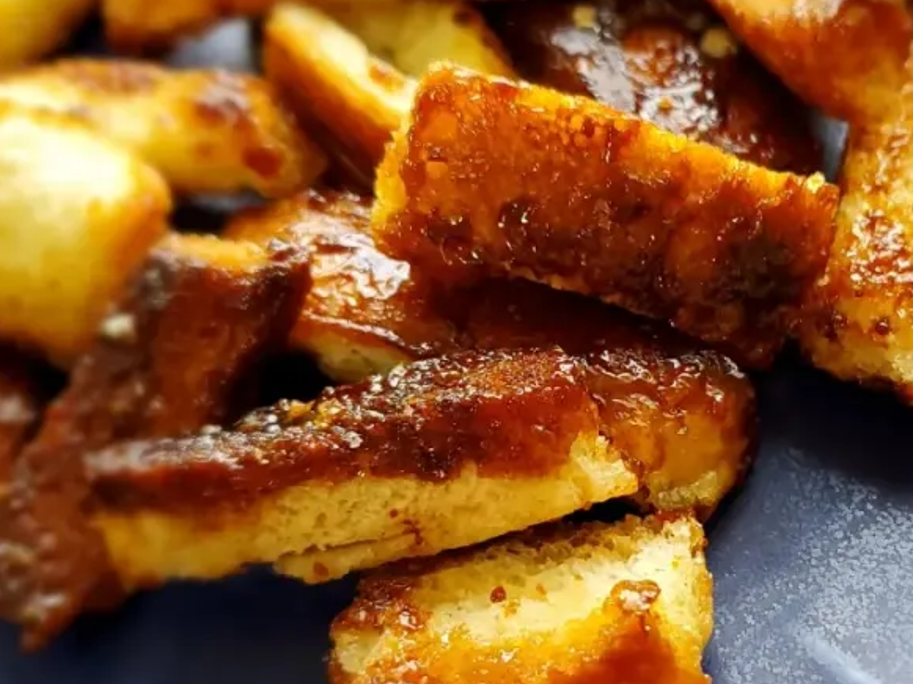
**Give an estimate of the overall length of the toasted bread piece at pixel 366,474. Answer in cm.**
5.3cm

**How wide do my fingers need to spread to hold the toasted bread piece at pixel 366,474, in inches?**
0.7in

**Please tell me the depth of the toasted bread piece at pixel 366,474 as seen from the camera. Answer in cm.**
23.0cm

